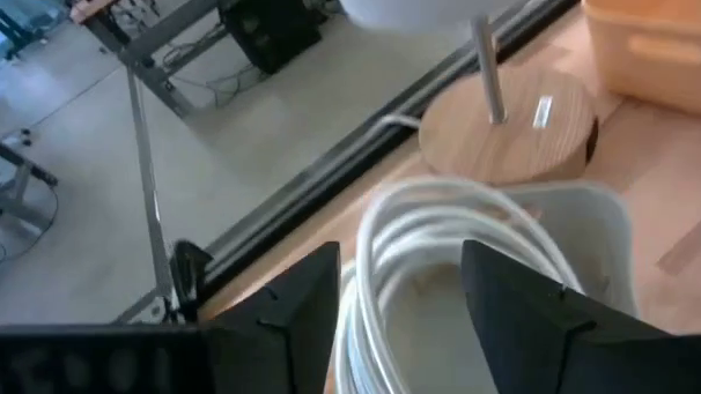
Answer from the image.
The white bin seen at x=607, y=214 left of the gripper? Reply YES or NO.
NO

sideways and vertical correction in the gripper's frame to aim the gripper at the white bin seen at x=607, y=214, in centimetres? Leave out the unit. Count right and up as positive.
(11.9, -2.5)

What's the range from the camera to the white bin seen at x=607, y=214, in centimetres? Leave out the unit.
19.9

